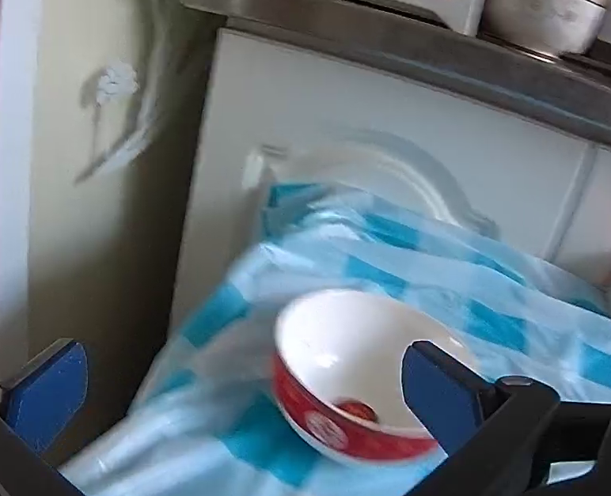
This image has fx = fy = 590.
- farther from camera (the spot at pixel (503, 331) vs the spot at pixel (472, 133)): the spot at pixel (472, 133)
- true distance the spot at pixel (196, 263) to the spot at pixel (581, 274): 45 centimetres
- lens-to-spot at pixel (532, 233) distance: 58 centimetres
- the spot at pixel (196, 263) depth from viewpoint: 71 centimetres
